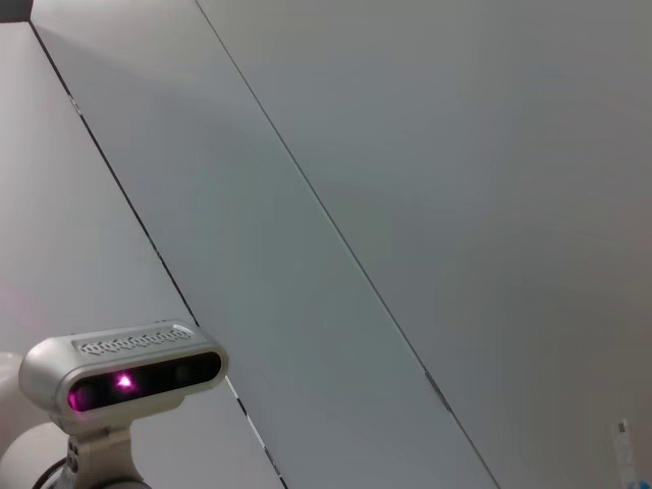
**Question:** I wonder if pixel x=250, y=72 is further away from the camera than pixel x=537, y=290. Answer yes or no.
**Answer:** Yes

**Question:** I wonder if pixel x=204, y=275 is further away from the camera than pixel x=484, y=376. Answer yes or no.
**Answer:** Yes

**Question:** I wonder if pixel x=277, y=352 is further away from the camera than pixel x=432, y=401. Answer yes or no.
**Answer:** Yes

